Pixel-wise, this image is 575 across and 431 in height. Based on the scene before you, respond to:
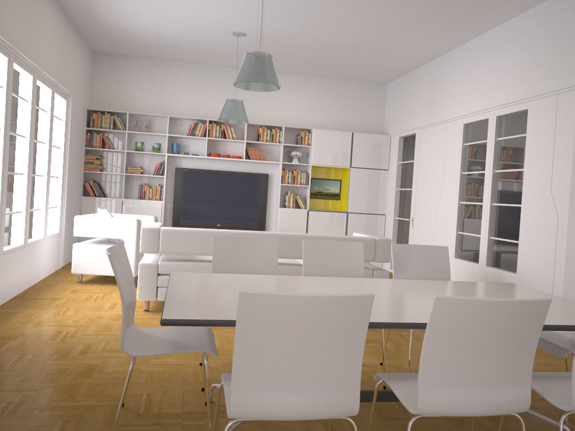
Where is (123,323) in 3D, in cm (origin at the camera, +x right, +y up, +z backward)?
(-77, -51, -243)

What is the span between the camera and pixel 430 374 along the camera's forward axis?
1940 millimetres

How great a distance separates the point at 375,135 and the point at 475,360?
783 cm

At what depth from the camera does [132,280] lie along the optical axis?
2.86 meters

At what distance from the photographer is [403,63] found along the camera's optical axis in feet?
27.3

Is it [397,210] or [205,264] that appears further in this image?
[397,210]

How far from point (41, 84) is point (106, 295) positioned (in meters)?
2.60

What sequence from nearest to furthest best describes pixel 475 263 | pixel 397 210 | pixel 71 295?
pixel 71 295, pixel 475 263, pixel 397 210

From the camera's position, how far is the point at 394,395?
2.93 meters

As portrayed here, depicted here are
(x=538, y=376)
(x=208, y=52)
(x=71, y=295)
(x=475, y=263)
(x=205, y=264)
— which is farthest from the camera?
(x=208, y=52)

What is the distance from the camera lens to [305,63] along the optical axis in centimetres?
867

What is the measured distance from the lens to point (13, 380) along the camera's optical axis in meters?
3.22

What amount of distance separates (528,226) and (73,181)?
6.38 meters

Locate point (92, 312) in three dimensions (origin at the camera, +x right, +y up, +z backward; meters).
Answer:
(-1.89, -0.94, -5.03)

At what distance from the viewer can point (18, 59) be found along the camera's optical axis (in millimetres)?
5106

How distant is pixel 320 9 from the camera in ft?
20.1

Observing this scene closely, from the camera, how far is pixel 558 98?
5225mm

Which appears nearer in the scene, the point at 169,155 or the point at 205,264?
the point at 205,264

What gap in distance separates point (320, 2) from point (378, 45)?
1.80m

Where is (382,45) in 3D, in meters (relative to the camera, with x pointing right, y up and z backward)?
(1.37, 2.46, -7.39)

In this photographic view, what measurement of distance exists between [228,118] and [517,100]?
3657 millimetres

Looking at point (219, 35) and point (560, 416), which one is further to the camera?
point (219, 35)

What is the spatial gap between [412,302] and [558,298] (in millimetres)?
1079
